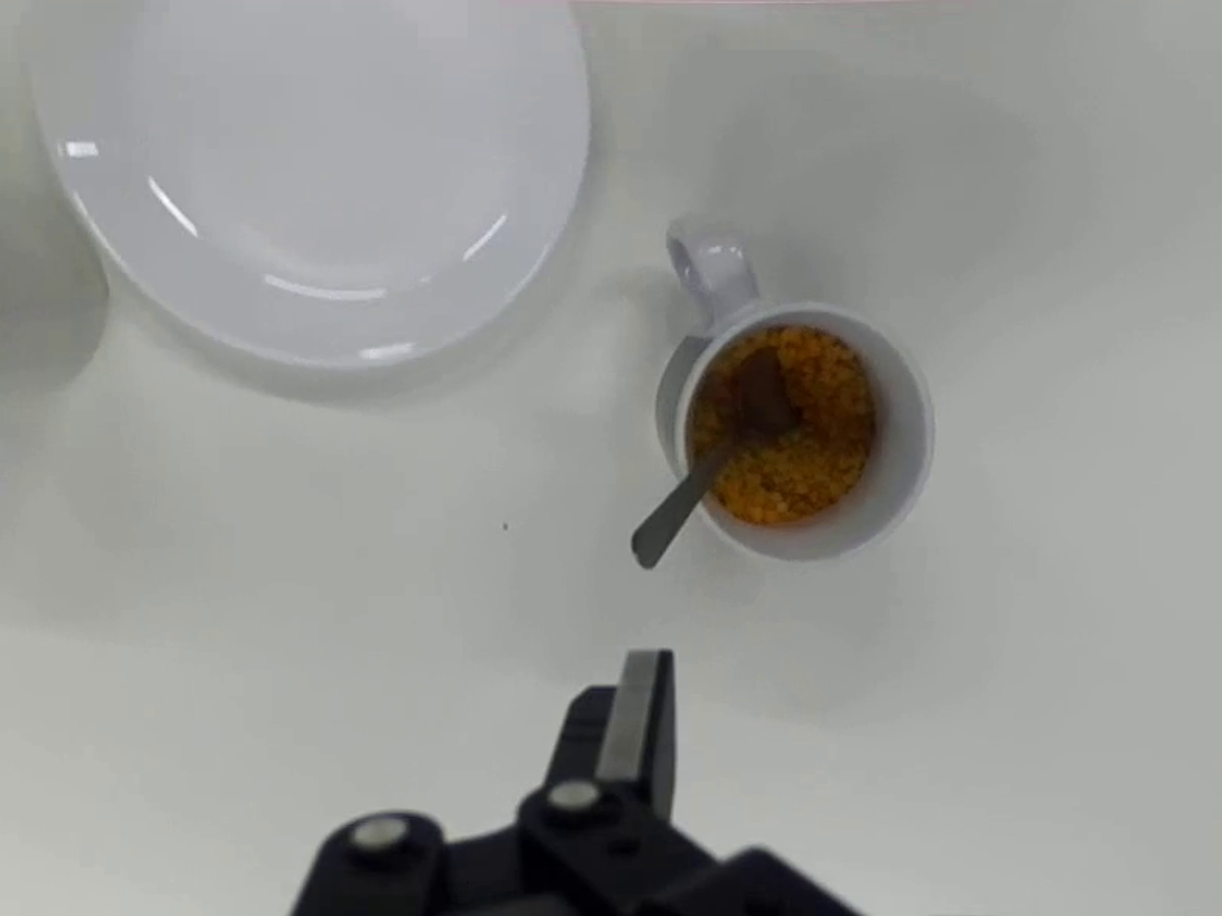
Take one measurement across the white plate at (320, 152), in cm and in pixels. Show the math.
Actual size ~ 18.0 cm
Edges: (62, 184), (579, 184)
Apparent size = 579 - 62 = 517 px
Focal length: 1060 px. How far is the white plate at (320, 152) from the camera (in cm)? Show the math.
Depth = focal length * actual size / apparent size = 1060 * 18.0 / 517 = 36.9 cm
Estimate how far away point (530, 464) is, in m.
0.44
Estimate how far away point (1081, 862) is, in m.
0.53
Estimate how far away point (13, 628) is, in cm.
41.8
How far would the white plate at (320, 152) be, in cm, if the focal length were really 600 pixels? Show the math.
Depth = focal length * actual size / apparent size = 600 * 18.0 / 517 = 20.9 cm
